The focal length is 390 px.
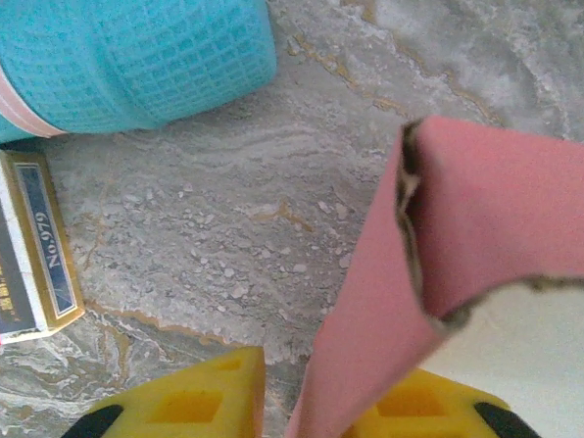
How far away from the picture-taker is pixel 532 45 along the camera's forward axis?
0.392 ft

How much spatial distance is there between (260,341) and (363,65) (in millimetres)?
100

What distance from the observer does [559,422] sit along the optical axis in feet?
0.440

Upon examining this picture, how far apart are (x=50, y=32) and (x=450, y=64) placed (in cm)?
11.0

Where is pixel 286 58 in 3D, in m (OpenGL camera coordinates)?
(-0.002, 0.052, -0.124)

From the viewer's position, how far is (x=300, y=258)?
0.132 metres

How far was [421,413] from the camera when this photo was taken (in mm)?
68

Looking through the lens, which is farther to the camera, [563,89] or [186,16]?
[563,89]

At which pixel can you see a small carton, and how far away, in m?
[21,245], 0.117 m

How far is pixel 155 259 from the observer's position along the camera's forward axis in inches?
5.29

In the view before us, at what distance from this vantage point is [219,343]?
137 millimetres

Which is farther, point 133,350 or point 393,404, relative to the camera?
point 133,350

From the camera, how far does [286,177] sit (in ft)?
0.422

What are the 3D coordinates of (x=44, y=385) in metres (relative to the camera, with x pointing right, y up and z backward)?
(-0.094, -0.063, -0.143)

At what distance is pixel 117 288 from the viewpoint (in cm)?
13.7

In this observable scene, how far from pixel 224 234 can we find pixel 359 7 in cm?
8.5

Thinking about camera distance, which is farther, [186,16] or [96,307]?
[96,307]
